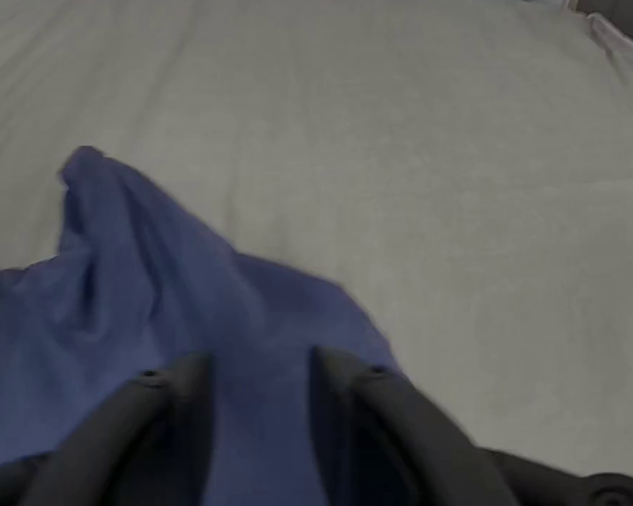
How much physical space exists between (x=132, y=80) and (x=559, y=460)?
0.463 meters

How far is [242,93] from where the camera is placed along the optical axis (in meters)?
0.357

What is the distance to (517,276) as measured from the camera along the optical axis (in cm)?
25.4

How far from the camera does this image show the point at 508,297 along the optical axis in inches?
9.60

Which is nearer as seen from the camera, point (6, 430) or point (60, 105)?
point (6, 430)

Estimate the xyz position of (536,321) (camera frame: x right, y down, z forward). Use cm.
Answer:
(13.8, 4.8, 23.4)

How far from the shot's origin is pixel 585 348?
0.224 m

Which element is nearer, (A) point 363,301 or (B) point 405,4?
(A) point 363,301

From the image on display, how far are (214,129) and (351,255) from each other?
0.160 metres

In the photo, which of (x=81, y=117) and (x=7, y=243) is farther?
(x=81, y=117)

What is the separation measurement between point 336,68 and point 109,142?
0.824 feet

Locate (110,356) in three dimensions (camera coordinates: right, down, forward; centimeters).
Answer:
(-9.7, 5.4, 17.7)

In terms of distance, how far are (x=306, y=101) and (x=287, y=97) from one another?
1.8 centimetres

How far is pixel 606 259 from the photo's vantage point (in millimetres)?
270

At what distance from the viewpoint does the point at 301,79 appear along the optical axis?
1.257 ft

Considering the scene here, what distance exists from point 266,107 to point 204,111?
2.21 inches

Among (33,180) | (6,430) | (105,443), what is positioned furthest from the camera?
(33,180)

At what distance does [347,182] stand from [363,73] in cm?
18.0

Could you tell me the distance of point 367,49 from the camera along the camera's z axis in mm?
449

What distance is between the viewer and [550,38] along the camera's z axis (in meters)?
0.570

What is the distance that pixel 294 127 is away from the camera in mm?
328

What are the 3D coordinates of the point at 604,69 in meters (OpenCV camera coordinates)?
(0.481, -0.267, 0.510)

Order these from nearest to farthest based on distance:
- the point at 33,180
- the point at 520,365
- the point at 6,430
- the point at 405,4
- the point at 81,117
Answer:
the point at 6,430 < the point at 520,365 < the point at 33,180 < the point at 81,117 < the point at 405,4
